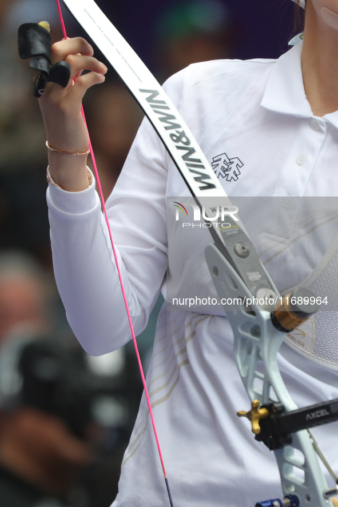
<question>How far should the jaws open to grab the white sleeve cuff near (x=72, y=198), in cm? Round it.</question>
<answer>7cm, roughly.</answer>
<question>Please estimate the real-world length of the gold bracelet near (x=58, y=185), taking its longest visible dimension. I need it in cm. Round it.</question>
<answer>I'd say 6cm.</answer>
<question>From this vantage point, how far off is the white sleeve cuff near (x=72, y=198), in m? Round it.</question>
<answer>Estimated at 0.97m.</answer>
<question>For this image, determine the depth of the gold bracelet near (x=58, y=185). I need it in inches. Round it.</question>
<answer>38in.</answer>
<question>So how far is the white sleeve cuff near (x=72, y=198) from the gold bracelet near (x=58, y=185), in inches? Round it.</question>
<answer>It comes to 1in.</answer>
